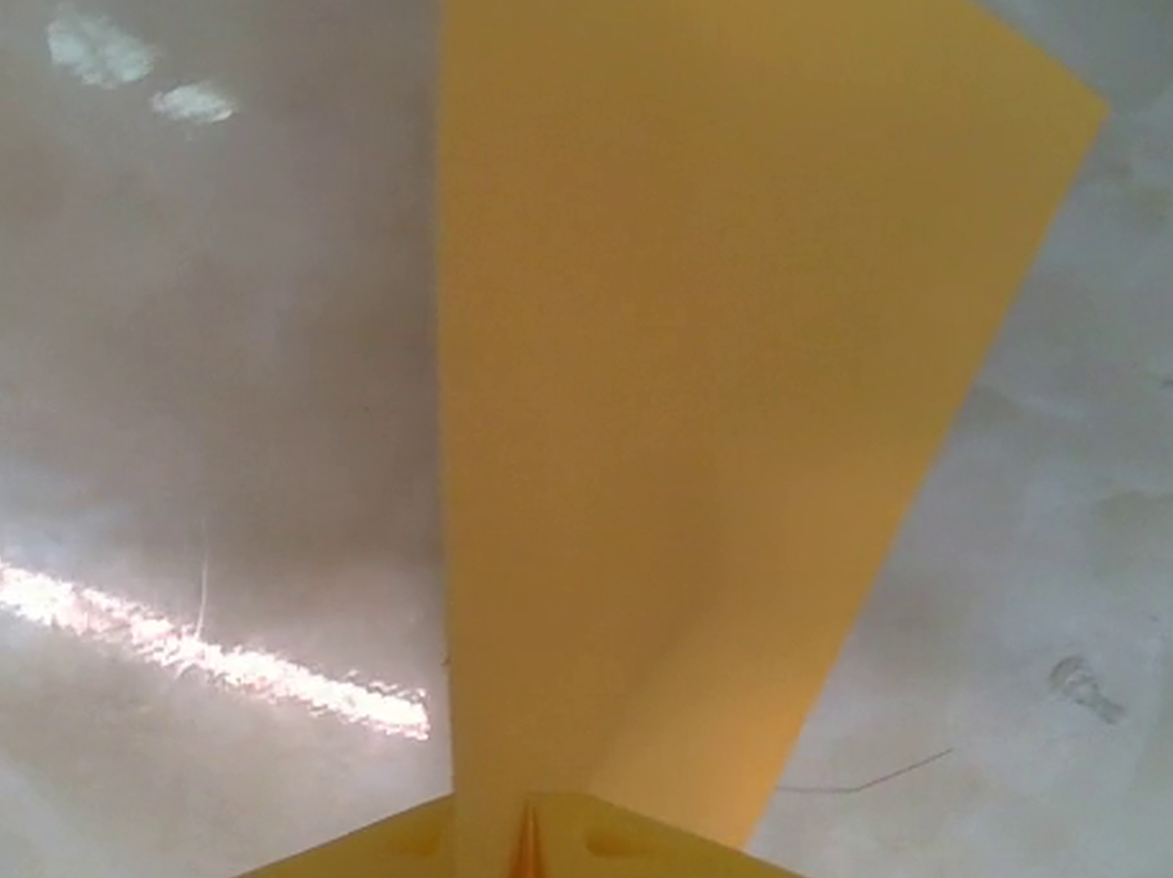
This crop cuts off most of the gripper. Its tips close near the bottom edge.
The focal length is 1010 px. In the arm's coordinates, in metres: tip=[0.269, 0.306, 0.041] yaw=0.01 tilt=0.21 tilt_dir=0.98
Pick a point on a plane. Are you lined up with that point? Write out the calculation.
Plane: at (695, 318)
Spot straight below the gripper: (485, 675)
Offset right in the image ≈ 0.024 m
Offset up in the image ≈ 0.044 m
Image right, in the arm's axes = (cos(yaw), sin(yaw)) = (cos(0.01), sin(0.01)) = (1.000, 0.010)
Image up, in the arm's axes = (-sin(yaw), cos(yaw)) = (-0.010, 1.000)
Move = offset right × image right + offset up × image up = 0.024 × (1.000, 0.010) + 0.044 × (-0.010, 1.000) = (0.024, 0.044) m
Goal = tip + move = (0.269, 0.306) + (0.024, 0.044) = (0.293, 0.350) m
Distance to move = √(0.024² + 0.044²) = 0.050 m
Lined up (within 0.02 m)? 0.050 ≥ 0.02, so no
